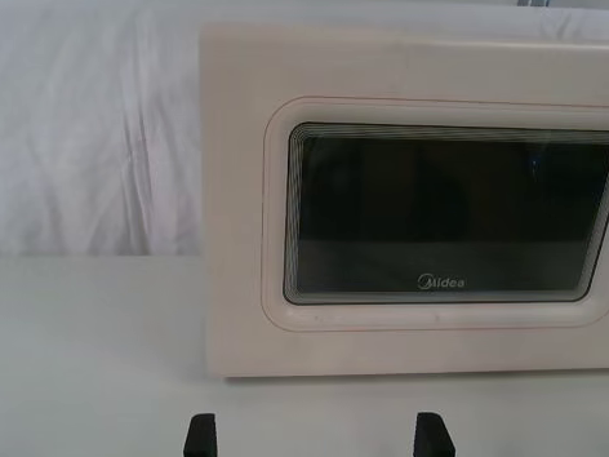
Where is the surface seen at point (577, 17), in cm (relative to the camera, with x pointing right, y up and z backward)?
(35.0, 27.1, -67.9)

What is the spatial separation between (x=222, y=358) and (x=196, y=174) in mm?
360

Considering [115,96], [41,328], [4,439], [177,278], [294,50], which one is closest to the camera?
[294,50]

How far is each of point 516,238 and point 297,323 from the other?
0.545ft

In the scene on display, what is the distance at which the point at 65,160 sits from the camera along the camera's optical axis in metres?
0.642

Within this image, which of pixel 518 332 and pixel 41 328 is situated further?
pixel 41 328

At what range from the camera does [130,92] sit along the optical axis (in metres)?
0.628

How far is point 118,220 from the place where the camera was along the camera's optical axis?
2.218 ft

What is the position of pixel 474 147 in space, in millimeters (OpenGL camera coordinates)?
(109, 52, -335)

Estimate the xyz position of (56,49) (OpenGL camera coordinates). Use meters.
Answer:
(-0.294, 0.212, -0.602)

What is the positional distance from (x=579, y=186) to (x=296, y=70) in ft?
0.692

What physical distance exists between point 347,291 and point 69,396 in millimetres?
225

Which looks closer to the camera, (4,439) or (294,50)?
(294,50)

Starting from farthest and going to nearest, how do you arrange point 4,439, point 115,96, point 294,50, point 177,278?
point 115,96 > point 177,278 > point 4,439 > point 294,50

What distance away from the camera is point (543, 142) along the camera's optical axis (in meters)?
0.340

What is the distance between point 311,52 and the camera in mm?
297

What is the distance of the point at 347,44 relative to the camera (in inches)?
11.75

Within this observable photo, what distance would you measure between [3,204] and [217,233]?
0.466 metres

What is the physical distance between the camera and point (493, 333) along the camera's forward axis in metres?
0.384

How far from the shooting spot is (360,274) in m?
0.357

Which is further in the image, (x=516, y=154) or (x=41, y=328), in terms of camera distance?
(x=41, y=328)

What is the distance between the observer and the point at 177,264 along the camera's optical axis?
611 mm

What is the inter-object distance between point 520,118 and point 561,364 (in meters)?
0.205
